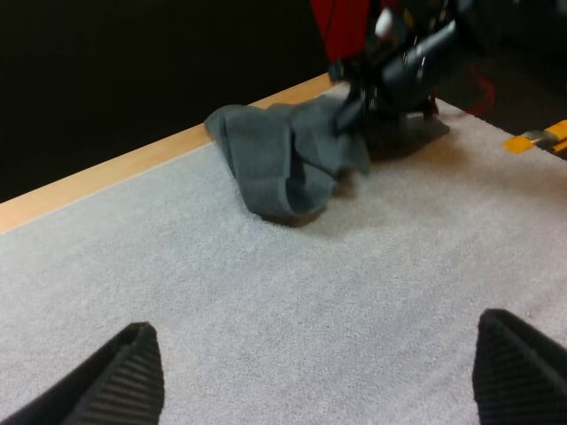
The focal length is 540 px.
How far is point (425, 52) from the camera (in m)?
0.552
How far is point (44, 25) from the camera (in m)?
0.717
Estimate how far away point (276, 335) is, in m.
0.495
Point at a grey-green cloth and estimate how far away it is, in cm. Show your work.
Pixel: (286, 152)
Opposite edges: (229, 165), (367, 150)
Size in pixels = √((367 − 229)² + (165 − 150)²) = 139 px
Real size ≈ 17.4 cm
Distance from the camera = focal length × real size ÷ size in pixels = 540 × 17.4 ÷ 139 = 67.6 cm
